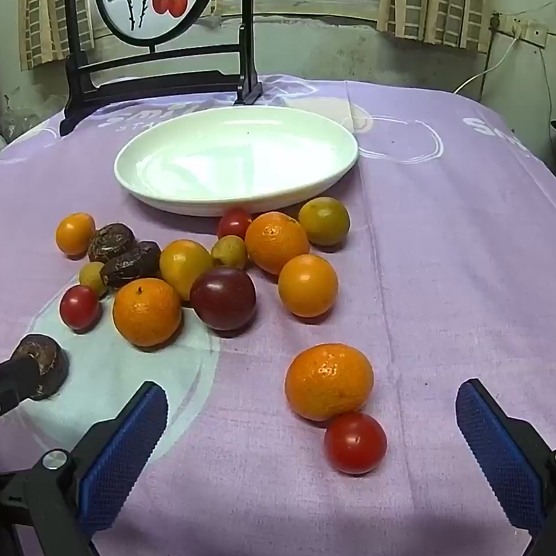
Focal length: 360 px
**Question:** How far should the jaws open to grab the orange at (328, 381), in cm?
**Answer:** 4.2

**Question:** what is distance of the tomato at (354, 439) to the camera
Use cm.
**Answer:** 14.6

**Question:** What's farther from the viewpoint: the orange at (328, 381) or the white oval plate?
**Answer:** white oval plate

